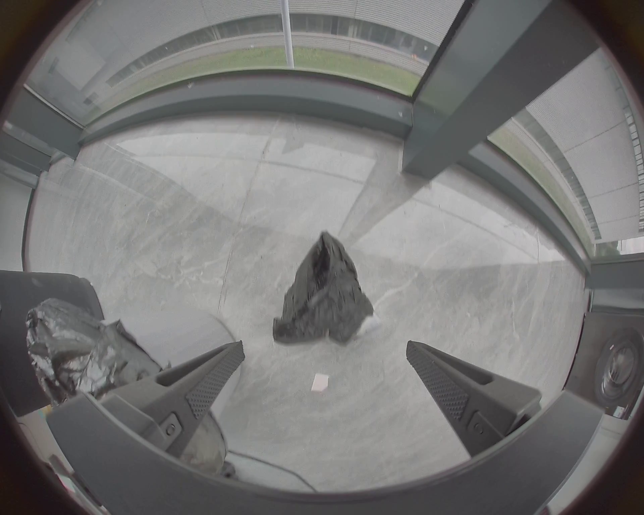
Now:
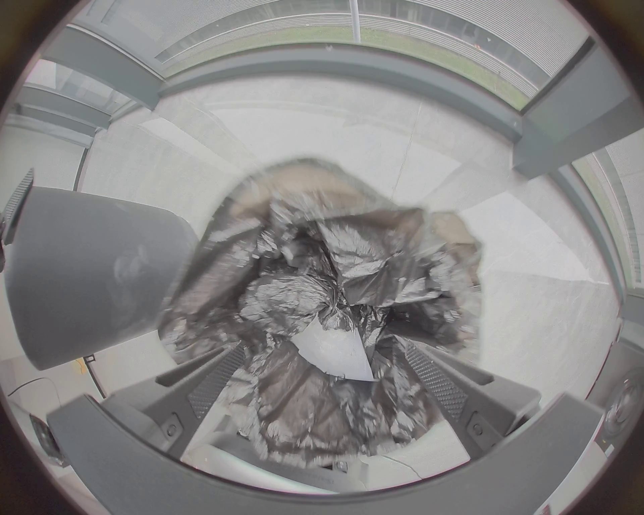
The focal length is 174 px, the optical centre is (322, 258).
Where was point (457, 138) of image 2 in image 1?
[315, 153]
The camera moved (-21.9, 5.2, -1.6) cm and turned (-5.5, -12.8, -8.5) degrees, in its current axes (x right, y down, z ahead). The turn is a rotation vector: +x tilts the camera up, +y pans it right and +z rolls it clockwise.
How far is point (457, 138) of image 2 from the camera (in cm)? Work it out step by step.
In image 1: (315, 153)
Lens distortion: too large to triangulate
Depth ≈ 27.5 cm
